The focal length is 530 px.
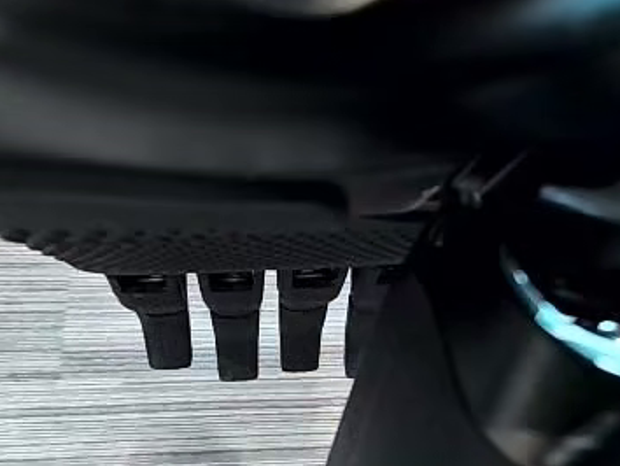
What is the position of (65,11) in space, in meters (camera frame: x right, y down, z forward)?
(-0.021, -0.019, 0.048)

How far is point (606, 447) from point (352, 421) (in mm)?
34

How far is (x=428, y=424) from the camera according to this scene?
0.063 m

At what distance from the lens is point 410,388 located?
0.066 meters

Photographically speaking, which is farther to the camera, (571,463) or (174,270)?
(174,270)

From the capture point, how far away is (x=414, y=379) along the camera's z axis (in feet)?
0.217

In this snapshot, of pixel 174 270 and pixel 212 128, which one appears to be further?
pixel 174 270

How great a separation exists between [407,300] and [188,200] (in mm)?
31

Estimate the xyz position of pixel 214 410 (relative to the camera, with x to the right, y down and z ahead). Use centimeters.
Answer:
(-11.2, 20.7, 59.1)

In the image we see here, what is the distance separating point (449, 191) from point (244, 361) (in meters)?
0.117

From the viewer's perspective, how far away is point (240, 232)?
2.93 inches

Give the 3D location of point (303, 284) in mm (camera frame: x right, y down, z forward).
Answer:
(-2, 12, 124)

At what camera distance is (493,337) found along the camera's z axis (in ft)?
0.197

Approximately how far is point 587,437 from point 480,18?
0.139 ft

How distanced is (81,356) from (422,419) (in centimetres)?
61.1

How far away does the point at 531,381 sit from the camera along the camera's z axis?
57 millimetres

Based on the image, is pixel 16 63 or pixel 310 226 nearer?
pixel 16 63

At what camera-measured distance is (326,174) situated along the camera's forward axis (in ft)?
0.205

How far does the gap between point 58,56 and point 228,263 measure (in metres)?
0.047

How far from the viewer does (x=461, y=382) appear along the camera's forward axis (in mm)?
60

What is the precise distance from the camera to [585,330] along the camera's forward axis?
0.059 m
